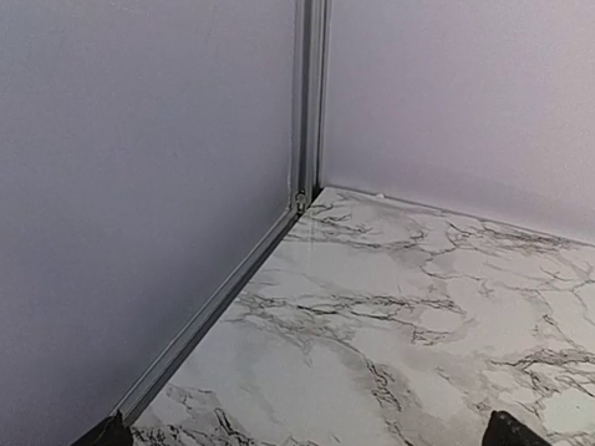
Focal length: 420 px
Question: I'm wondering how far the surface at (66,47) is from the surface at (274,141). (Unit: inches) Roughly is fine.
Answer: 11 in

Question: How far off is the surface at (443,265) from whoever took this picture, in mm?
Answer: 368 mm

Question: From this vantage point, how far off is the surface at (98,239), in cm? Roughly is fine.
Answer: 25 cm

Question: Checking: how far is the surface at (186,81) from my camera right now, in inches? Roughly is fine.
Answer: 12 in

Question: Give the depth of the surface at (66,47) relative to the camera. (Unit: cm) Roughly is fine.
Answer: 19 cm

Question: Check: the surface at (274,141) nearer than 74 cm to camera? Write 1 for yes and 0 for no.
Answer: 1

